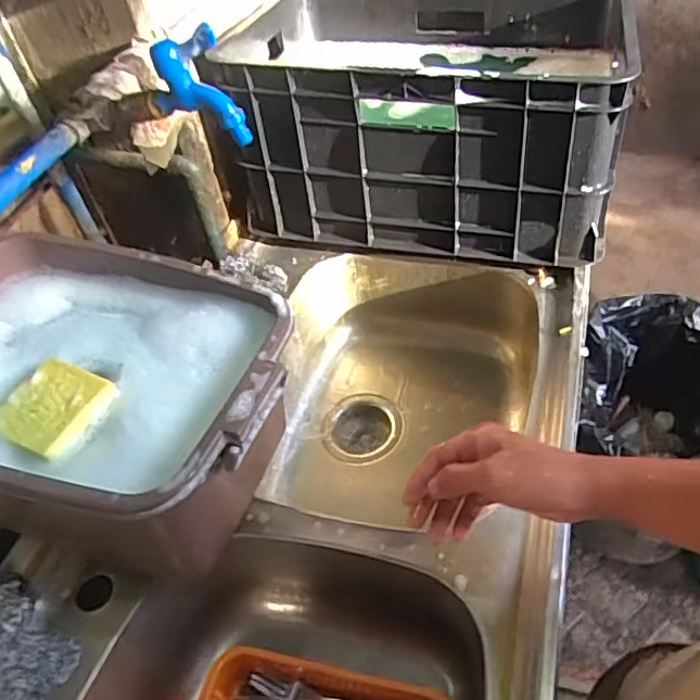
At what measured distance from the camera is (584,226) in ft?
2.54

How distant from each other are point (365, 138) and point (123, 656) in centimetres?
59.7

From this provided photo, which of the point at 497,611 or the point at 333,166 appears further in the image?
the point at 333,166

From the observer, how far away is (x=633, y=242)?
1797 millimetres

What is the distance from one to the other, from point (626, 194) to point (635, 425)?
98.6 centimetres

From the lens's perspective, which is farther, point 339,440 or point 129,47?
point 339,440

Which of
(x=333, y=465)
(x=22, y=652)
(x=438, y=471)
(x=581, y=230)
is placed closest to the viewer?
(x=438, y=471)

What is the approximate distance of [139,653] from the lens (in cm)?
65.1

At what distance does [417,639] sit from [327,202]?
1.748 feet

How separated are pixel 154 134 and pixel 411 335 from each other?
456 millimetres

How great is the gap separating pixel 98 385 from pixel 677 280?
5.326 ft

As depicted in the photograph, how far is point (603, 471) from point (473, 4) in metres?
0.74

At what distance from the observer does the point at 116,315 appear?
0.65m

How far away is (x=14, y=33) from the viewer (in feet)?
2.51

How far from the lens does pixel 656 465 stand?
0.46 metres

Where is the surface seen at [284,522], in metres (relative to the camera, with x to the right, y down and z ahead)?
(-0.062, 0.169, 0.666)

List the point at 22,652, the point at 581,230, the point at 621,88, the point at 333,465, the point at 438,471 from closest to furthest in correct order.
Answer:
1. the point at 438,471
2. the point at 22,652
3. the point at 621,88
4. the point at 581,230
5. the point at 333,465

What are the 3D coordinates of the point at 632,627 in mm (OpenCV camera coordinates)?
(496, 486, 1136)

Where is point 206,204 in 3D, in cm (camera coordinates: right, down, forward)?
(-18.2, -18.9, 85.3)

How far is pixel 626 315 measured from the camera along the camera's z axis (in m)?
1.15

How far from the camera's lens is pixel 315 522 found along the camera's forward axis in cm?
65.8

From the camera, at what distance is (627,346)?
3.834 ft

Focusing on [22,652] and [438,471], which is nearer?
[438,471]
